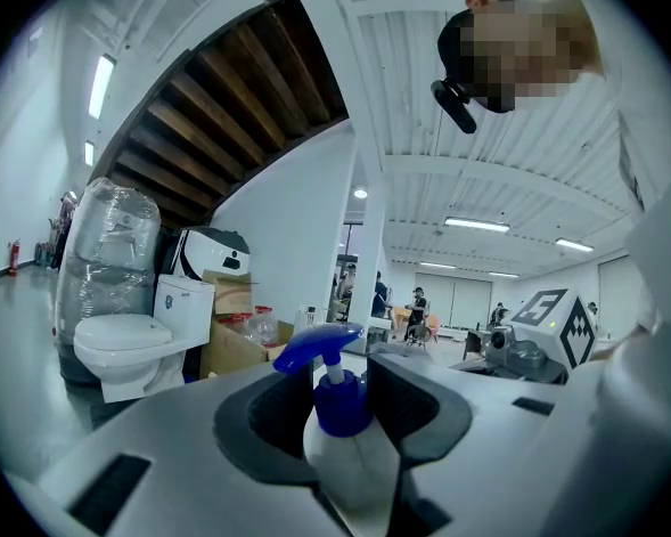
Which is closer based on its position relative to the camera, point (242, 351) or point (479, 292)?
point (242, 351)

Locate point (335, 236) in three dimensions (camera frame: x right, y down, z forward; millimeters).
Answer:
(0, -248, 1322)

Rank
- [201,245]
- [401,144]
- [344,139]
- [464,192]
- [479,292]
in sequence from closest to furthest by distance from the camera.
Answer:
[201,245] → [344,139] → [401,144] → [464,192] → [479,292]

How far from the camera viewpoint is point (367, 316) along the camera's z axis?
1.935 meters

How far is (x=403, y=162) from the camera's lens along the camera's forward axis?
187.3 centimetres

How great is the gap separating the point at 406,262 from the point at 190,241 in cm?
469.4

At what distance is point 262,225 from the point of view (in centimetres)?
155.6

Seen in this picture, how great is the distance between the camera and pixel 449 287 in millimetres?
4214

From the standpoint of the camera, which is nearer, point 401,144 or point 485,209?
point 401,144

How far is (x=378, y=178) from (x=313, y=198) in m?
1.138

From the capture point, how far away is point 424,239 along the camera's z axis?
12.875ft

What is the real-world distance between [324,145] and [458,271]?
15.144 ft

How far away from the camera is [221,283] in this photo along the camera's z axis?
92.4 centimetres

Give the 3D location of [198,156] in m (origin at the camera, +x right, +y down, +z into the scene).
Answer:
(-1.299, -1.069, 1.227)

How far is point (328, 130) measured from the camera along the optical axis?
63.60 inches

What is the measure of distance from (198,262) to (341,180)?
4.209ft

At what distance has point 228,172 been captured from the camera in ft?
4.808

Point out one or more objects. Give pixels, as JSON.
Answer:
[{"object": "soap dispenser", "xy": [341, 439]}]
